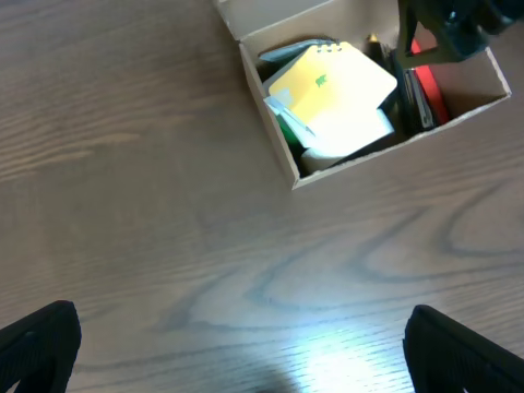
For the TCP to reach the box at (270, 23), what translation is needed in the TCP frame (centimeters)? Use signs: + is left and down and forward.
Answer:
[-3, -7, 28]
